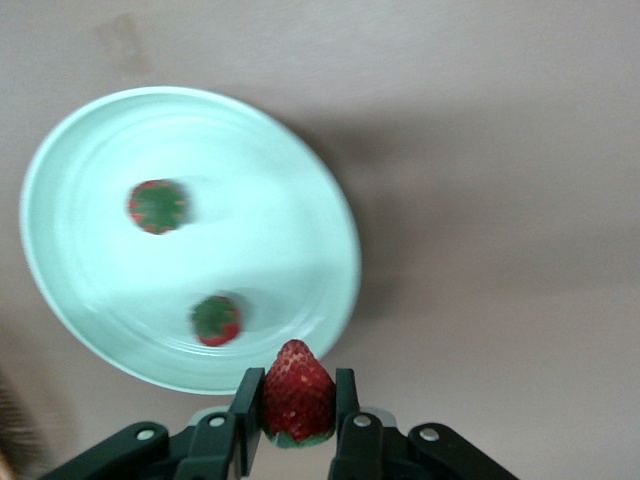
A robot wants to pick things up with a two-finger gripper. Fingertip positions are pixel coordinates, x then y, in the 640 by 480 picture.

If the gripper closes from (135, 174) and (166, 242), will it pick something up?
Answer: Yes

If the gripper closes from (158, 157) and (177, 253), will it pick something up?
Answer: Yes

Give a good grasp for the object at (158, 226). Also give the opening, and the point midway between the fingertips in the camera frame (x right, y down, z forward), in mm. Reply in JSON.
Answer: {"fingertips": [[128, 168], [186, 243]], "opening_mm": 54, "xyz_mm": [-99, -22, 233]}

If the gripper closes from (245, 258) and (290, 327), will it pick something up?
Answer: No

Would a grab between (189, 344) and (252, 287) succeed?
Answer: Yes

